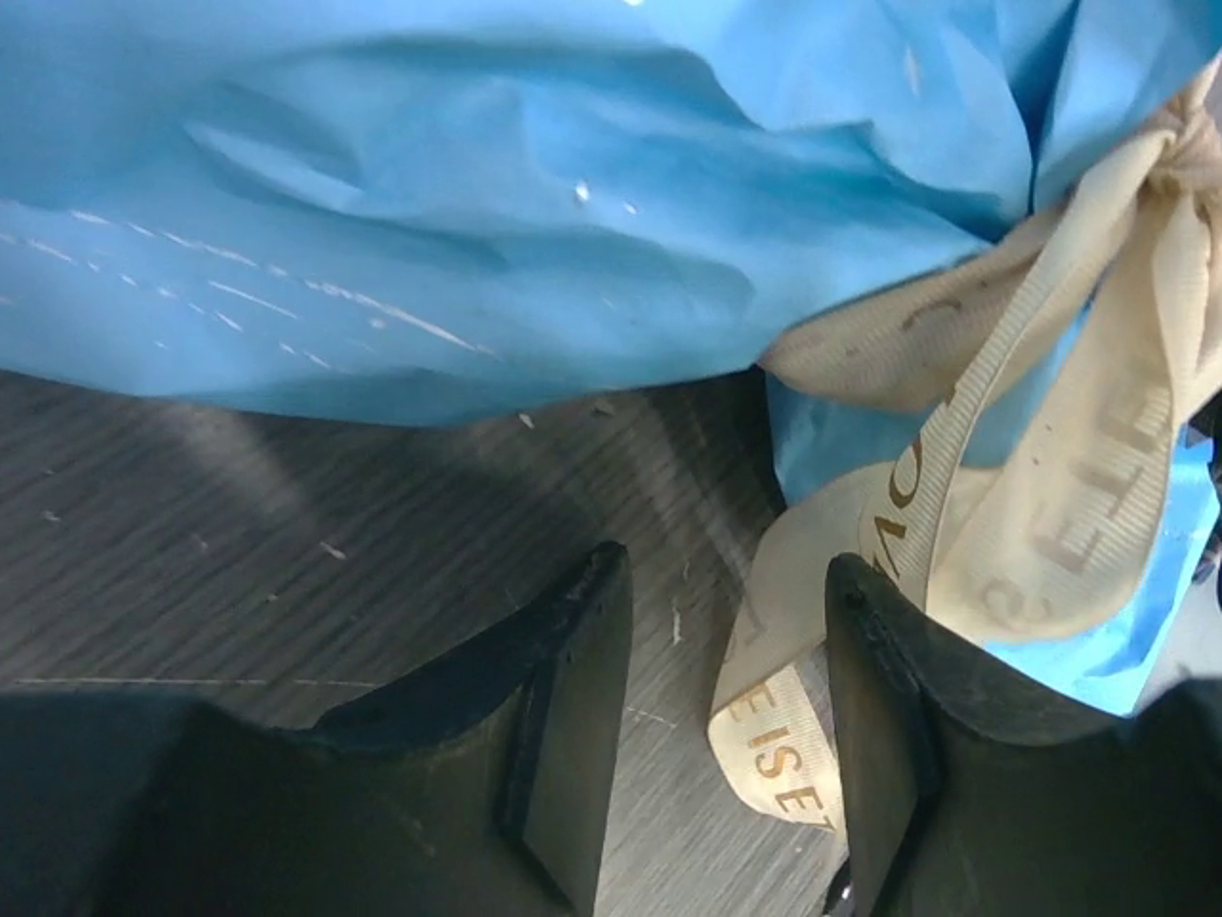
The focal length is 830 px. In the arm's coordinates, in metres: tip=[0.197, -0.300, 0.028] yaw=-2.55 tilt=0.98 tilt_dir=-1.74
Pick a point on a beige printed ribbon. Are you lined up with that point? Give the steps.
Beige printed ribbon: at (1074, 497)
Where the gripper would land if it went straight down: (664, 543)
Offset right in the image ≈ 0.017 m
Offset up in the image ≈ 0.020 m
Image right, in the arm's axes = (cos(yaw), sin(yaw)) = (cos(-2.55), sin(-2.55)) = (-0.830, -0.558)
Image up, in the arm's axes = (-sin(yaw), cos(yaw)) = (0.558, -0.830)
Move = offset right * image right + offset up * image up = 0.017 * (-0.830, -0.558) + 0.020 * (0.558, -0.830) = (-0.003, -0.026) m
Goal = tip + move = (0.197, -0.300) + (-0.003, -0.026) = (0.194, -0.326) m
Length of the move = sqrt((-0.003)^2 + (-0.026)^2) = 0.026 m
Lined up (within 0.02 m)? 0.026 >= 0.02, so no
